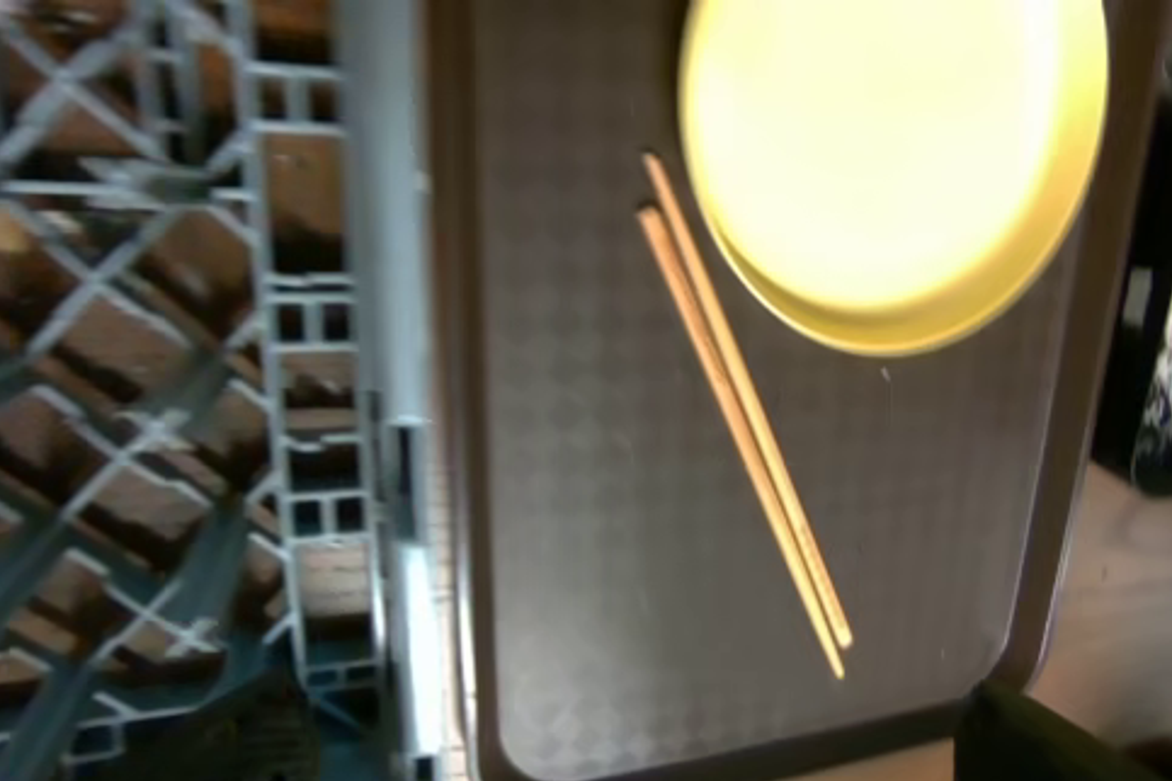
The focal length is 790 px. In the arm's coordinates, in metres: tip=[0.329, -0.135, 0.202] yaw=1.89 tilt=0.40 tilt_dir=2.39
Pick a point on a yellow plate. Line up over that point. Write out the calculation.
Yellow plate: at (891, 120)
Spot straight below the gripper: (436, 389)
Error right in the picture ≈ 0.180 m
Error up in the picture ≈ 0.098 m
Picture right, in the arm's axes = (cos(yaw), sin(yaw)) = (cos(1.89), sin(1.89)) = (-0.314, 0.949)
Picture up, in the arm's axes = (-sin(yaw), cos(yaw)) = (-0.949, -0.314)
Move = error right * picture right + error up * picture up = 0.180 * (-0.314, 0.949) + 0.098 * (-0.949, -0.314) = (-0.150, 0.140) m
New position = tip + move = (0.329, -0.135) + (-0.150, 0.140) = (0.179, 0.005) m
Distance to move = sqrt((-0.150)^2 + 0.140^2) = 0.205 m
Lined up before the move (within 0.02 m)? 0.205 >= 0.02, so no
